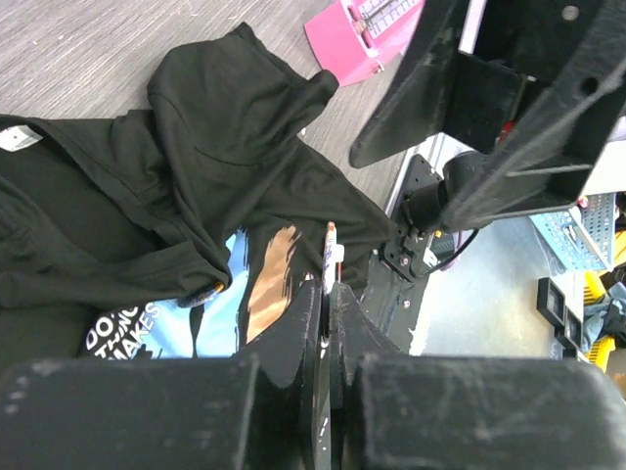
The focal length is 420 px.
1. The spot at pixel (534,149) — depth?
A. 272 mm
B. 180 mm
B
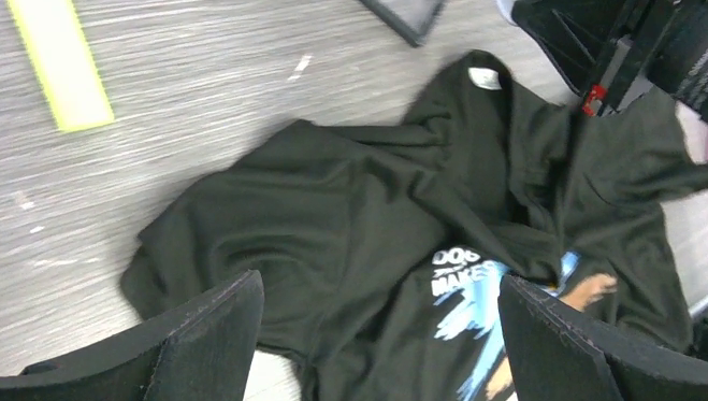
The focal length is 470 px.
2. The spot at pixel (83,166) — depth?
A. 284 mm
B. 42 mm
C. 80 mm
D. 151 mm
A
